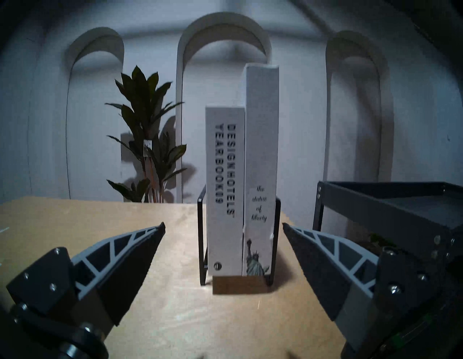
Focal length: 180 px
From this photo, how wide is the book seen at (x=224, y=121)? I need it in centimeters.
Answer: Approximately 4.5 centimeters.
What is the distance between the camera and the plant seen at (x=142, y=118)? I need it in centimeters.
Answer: It's 121.4 centimeters away.
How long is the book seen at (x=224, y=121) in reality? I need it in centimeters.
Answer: Maybe 21.5 centimeters.
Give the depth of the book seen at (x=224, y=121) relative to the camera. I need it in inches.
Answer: 7.8 inches, roughly.
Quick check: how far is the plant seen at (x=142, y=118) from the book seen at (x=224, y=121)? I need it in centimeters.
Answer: Estimated: 123.9 centimeters.
